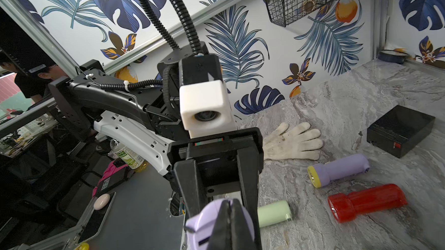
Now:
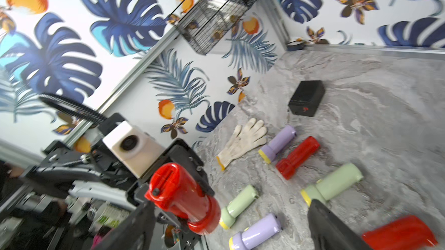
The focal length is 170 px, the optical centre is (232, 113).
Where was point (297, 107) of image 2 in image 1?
[383, 137]
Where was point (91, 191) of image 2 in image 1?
[117, 131]
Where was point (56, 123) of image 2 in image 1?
[106, 44]
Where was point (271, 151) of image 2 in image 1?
[326, 175]
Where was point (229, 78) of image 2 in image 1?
[291, 65]
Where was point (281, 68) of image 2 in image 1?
[362, 78]
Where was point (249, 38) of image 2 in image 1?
[336, 26]
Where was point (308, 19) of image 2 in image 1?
[435, 27]
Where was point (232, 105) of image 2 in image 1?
[281, 97]
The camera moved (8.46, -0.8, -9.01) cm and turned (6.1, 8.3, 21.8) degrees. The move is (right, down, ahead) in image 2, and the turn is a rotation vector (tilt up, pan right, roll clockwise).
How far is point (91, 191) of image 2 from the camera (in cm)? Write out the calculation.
Same point in image 1: (117, 131)
Lens distortion: small, but non-square pixels can throw off triangulation
Depth ≈ 43.3 cm
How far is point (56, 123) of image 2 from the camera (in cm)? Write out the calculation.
Same point in image 1: (106, 44)
Lens distortion: small
With the camera's turn undone = (106, 44) rotated by (-6.1, -8.3, -21.8) degrees = (51, 118)
Parallax in x = 51 - 56 = -5 px, too small to triangulate
Depth ≈ 60.7 cm
